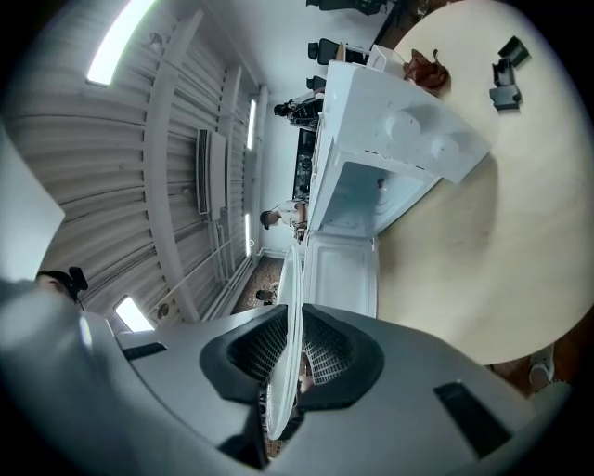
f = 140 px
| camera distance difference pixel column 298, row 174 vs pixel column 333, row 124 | 13.3 feet |
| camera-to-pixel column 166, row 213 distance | 4.7 feet |
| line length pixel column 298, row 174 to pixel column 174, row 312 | 15.2 feet |
